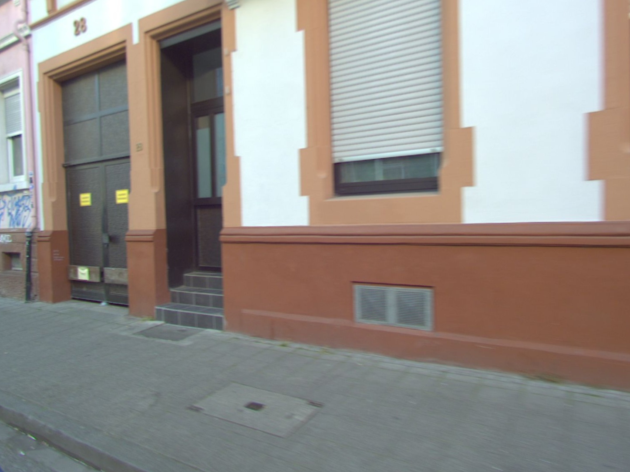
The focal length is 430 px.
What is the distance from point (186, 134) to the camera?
20.4 feet

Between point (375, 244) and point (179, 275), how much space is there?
3343 mm

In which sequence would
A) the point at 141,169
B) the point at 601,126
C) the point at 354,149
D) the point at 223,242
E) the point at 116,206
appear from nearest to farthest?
the point at 601,126, the point at 354,149, the point at 223,242, the point at 141,169, the point at 116,206

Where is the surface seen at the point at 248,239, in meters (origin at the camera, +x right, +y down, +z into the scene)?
(-0.75, 0.04, 4.93)

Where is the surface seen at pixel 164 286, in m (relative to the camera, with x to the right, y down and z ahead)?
(-2.07, 0.67, 5.98)

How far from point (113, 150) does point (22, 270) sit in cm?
311

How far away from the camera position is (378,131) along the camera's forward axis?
4344 millimetres

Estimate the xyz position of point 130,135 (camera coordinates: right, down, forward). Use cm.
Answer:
(-277, -147, 643)

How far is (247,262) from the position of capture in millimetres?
4982

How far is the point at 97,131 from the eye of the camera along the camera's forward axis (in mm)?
6785

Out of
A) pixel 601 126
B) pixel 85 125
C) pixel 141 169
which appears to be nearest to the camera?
pixel 601 126

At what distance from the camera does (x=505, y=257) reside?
3.53m

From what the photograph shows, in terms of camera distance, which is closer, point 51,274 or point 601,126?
point 601,126

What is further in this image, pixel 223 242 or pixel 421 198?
pixel 223 242

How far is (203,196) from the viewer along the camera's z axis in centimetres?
646

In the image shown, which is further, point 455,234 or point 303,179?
point 303,179

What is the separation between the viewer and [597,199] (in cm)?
326

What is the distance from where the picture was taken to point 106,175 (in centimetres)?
682

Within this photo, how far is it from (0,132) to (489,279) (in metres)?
9.13

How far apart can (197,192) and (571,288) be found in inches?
190

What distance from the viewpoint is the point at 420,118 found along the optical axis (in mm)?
4128

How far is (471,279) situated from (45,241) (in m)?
6.89

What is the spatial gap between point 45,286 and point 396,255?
20.6ft
